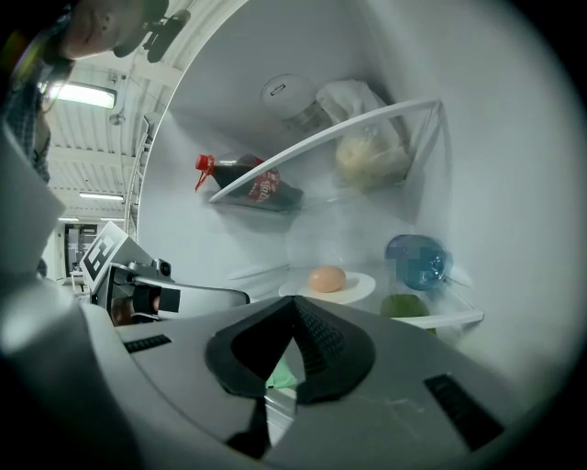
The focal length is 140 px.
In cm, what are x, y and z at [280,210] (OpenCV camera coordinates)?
(-5.1, -7.2, 47.5)

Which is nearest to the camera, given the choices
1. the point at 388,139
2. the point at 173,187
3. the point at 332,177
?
the point at 388,139

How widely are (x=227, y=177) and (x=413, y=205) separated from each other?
41.5 cm

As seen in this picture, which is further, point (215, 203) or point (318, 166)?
point (318, 166)

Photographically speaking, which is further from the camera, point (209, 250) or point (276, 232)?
point (276, 232)

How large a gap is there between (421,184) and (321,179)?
0.290 meters

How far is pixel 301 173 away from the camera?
1.544 feet

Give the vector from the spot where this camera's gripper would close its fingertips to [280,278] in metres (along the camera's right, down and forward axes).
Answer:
(-0.043, 0.106, 0.347)

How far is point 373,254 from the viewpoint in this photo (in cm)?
34.8

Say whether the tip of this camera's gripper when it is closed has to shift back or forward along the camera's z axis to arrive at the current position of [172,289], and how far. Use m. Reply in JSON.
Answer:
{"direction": "back", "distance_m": 0.021}

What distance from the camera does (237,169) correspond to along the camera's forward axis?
0.828ft

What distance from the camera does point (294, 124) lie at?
323 millimetres

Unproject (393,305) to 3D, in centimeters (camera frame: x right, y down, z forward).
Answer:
(19.8, 14.9, 22.7)

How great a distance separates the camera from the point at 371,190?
349 millimetres

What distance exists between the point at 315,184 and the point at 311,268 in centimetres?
27.6

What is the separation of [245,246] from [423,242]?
1.214ft

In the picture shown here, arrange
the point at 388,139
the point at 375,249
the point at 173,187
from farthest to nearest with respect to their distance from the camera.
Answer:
the point at 375,249 > the point at 173,187 > the point at 388,139

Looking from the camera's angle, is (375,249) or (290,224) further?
(290,224)

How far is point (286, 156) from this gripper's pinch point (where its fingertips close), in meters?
0.162

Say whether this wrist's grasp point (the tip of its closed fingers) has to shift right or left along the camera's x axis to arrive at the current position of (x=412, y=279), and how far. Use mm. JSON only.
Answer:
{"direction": "right", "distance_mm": 170}

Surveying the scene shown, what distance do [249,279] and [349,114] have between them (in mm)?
439

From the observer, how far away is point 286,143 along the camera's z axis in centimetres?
40.0

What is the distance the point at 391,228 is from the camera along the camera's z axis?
326mm

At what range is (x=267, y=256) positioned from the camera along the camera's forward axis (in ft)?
1.366

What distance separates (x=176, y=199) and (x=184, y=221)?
4.9 centimetres

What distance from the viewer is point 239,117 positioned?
276mm

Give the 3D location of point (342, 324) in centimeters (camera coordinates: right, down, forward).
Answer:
(2.6, 5.0, 6.4)
